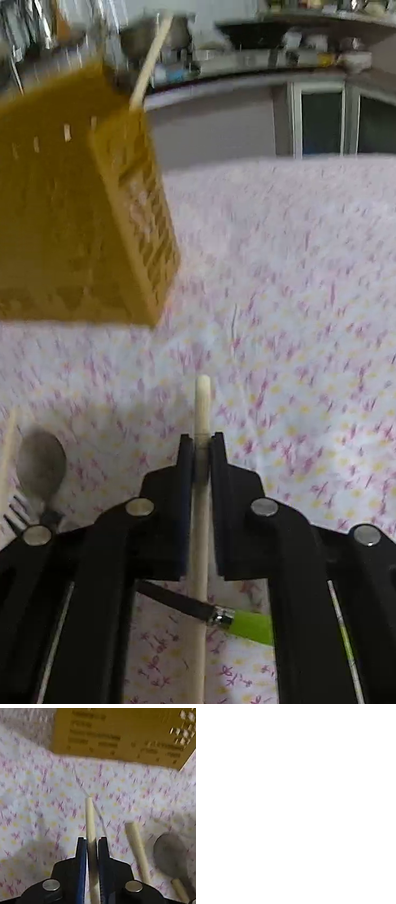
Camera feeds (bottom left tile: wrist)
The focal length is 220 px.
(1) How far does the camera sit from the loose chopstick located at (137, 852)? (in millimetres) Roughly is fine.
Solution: 181
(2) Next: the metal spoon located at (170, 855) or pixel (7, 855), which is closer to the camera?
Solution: pixel (7, 855)
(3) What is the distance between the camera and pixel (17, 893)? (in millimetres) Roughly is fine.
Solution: 143
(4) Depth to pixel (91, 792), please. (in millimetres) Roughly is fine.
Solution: 199
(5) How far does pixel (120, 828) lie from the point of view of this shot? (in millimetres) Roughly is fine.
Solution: 189
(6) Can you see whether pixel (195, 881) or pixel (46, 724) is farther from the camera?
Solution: pixel (46, 724)
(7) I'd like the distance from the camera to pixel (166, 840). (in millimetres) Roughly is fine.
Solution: 191
